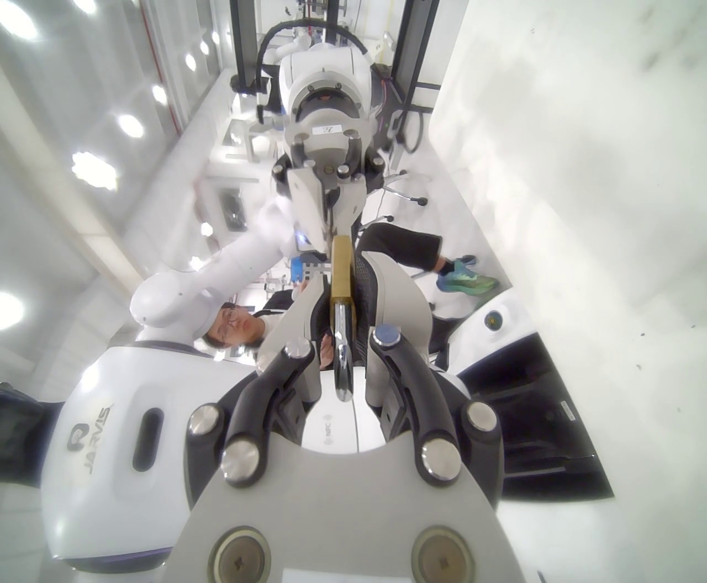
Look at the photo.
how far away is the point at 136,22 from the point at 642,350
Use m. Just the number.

5.23

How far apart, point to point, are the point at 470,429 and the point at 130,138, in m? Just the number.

4.61

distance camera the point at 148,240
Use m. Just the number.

3.30

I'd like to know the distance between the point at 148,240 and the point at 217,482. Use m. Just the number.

4.17

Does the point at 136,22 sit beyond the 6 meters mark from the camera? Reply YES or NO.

NO

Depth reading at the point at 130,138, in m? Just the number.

3.19

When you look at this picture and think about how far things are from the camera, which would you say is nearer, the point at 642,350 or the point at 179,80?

point at 642,350

